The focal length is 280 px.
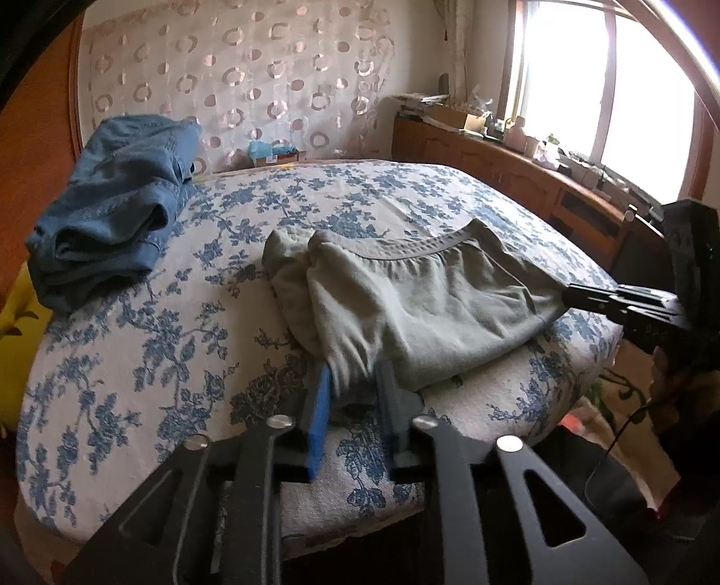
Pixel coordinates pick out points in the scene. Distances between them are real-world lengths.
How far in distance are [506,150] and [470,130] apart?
1.056ft

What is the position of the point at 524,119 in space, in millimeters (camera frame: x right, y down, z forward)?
(1022, -1112, 1158)

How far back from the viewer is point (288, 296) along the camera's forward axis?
176 mm

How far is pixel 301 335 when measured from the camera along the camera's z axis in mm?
159

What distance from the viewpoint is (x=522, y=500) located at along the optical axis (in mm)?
42

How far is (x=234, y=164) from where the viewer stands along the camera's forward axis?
1.625 meters

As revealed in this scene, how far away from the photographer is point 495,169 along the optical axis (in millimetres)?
1278

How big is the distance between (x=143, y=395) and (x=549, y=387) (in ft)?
0.841

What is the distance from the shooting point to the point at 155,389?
0.129 meters

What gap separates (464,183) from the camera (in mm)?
445

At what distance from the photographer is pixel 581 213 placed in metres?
0.903

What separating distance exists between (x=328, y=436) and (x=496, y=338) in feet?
0.376

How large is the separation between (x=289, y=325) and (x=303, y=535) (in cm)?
11.8

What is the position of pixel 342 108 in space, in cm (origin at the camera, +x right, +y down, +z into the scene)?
(-7.8, -141.2, 164.1)

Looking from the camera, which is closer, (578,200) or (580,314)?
(580,314)

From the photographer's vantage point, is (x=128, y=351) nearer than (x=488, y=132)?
Yes

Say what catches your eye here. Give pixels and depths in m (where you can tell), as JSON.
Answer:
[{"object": "blue-and-white floral bedspread", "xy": [134, 360], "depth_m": 0.140}, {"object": "folded blue denim garment", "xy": [112, 211]}, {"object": "elastic waistband", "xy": [411, 249], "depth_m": 0.217}]

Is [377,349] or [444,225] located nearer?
[377,349]
